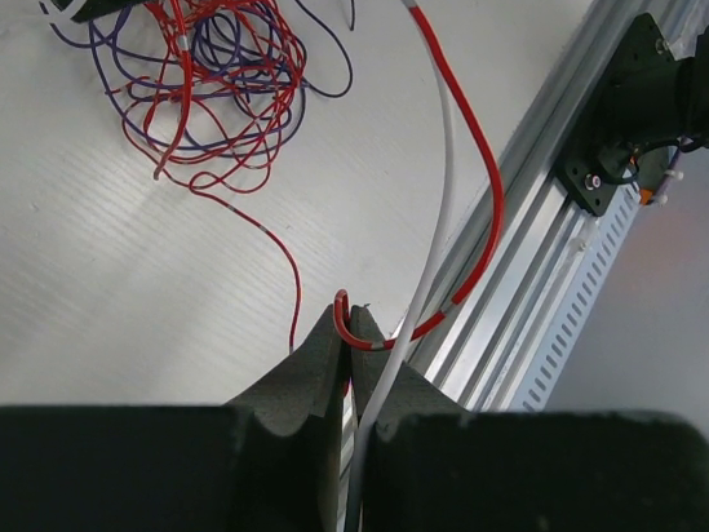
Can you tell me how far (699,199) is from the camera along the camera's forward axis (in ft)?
1.802

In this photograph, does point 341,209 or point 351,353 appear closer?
point 351,353

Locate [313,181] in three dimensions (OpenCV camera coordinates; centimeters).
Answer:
(-2.5, -5.1, 30.5)

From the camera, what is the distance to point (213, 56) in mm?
270

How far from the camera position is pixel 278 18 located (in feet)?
0.942

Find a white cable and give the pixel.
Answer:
(450,162)

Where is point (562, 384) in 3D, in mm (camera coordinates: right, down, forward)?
(180, 102, 439)

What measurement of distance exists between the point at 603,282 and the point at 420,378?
1.405 feet

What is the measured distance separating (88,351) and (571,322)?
1.224ft

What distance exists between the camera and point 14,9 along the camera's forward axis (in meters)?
0.223

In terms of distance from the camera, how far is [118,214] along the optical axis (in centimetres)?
25.0

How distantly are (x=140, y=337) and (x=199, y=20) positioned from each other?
17.0 centimetres

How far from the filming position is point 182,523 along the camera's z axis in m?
0.030

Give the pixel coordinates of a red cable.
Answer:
[497, 193]

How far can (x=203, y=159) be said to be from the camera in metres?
0.270

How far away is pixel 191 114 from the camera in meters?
0.266

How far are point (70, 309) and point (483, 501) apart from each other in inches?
10.05

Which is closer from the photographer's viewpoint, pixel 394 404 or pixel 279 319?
pixel 394 404
